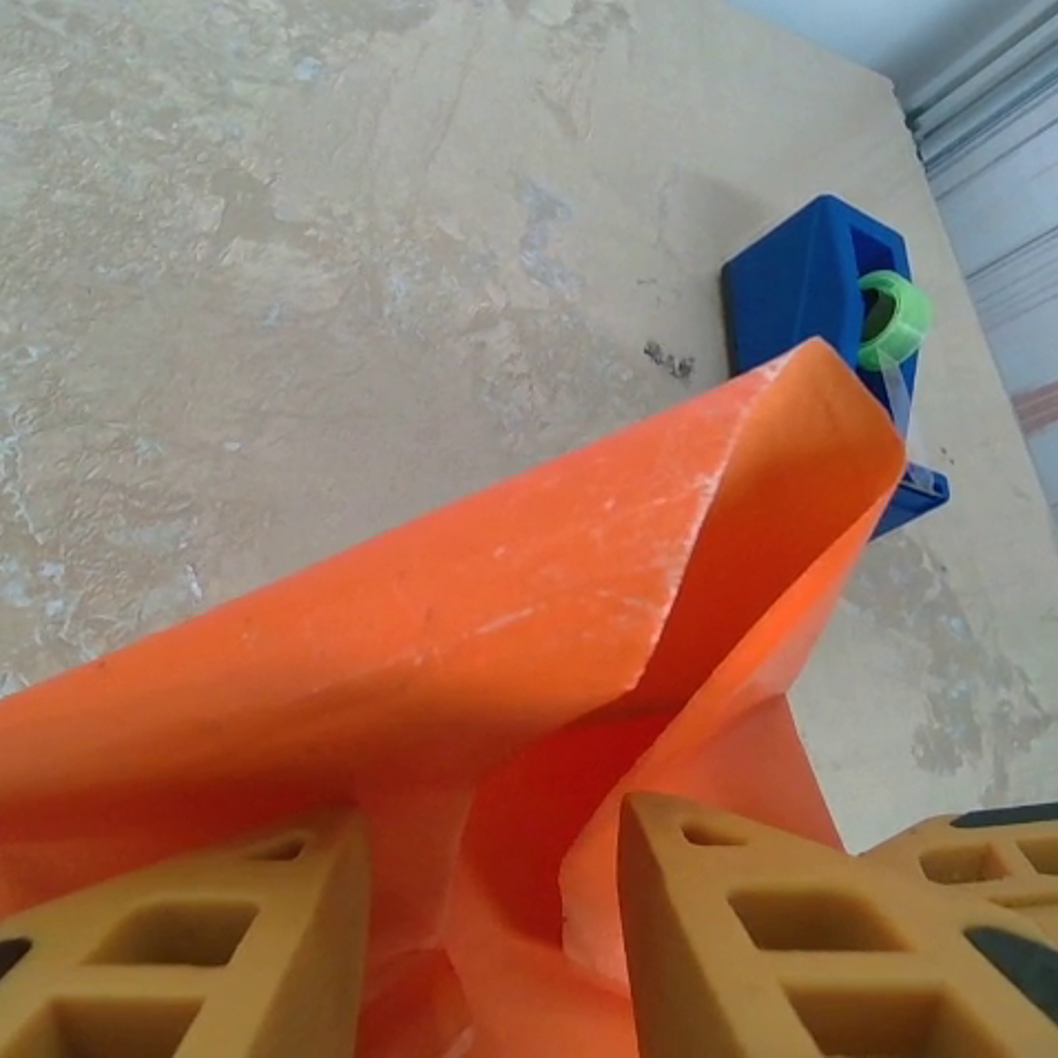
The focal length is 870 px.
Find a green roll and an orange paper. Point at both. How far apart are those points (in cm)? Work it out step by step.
Green roll: pixel (899, 310), depth ~ 37.2 cm
Orange paper: pixel (585, 636), depth ~ 6.4 cm
Offset across the image ~ 20.1 cm
Depth offset = 37.2 - 6.4 = 30.8 cm
Distance = sqrt(offset across the image**2 + depth offset**2) = sqrt(20.1**2 + 30.8**2) = 36.8 cm
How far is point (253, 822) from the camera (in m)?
0.088
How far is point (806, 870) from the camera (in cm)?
7.2
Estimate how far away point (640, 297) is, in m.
0.403
